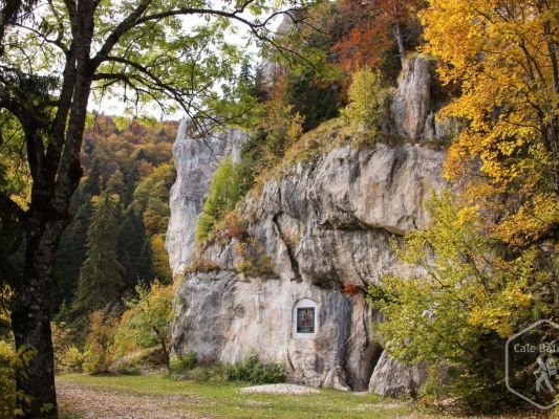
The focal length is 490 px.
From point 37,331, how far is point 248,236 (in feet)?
57.7

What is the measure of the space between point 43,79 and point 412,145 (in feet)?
43.0

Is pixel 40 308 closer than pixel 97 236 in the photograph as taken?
Yes

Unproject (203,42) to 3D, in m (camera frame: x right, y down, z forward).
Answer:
(-1.23, -2.73, 8.01)

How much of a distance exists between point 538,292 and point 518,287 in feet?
10.7

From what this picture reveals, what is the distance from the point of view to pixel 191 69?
8.15 metres

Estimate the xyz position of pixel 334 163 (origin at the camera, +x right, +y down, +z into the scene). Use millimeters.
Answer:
(2130, -1782, 19205)

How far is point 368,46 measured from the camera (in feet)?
70.2

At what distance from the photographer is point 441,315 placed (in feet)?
35.1

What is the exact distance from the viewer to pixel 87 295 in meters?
38.4

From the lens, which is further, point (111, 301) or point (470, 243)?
point (111, 301)

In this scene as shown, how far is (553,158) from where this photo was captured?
345 inches

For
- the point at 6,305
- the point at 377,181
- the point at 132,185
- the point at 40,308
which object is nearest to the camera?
the point at 40,308

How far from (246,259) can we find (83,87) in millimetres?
16669

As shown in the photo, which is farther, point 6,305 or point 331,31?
point 331,31

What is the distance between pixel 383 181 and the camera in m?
17.7

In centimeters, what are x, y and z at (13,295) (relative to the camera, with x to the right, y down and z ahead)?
(-369, 120, 681)

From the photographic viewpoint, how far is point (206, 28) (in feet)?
26.0

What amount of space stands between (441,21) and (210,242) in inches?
720

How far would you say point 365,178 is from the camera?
18.1 metres

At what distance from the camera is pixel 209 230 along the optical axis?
2745 cm

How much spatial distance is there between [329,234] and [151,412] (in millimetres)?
11294

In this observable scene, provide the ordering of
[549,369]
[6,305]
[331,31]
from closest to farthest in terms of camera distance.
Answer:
[6,305]
[549,369]
[331,31]
